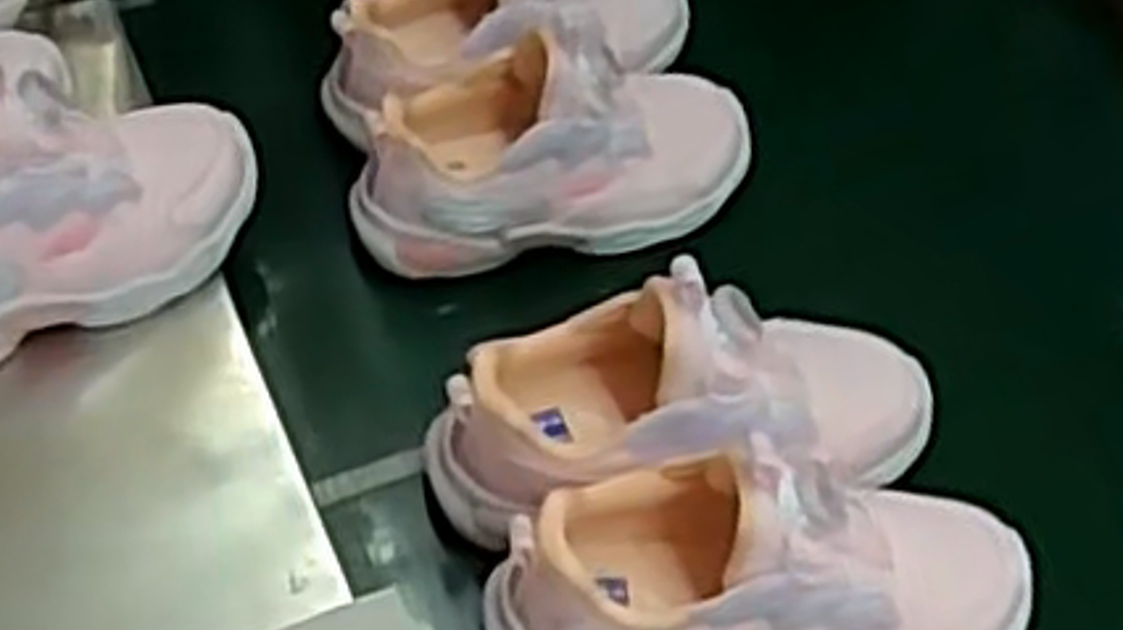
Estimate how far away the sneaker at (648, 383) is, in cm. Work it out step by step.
Edge pixels: (426, 453), (928, 374)
Actual size across the view ≈ 20.0 cm
Size in pixels = √((928 - 426)² + (453 - 374)²) = 508 px
Focal length ≈ 1620 px
Depth = focal length × actual size / size in pixels = 1620 × 20.0 / 508 = 63.8 cm
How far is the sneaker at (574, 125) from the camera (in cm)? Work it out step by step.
Edge pixels: (349, 188), (750, 132)
Actual size across the view ≈ 18.4 cm
Size in pixels = √((750 - 349)² + (188 - 132)²) = 405 px
Depth = focal length × actual size / size in pixels = 1620 × 18.4 / 405 = 73.6 cm
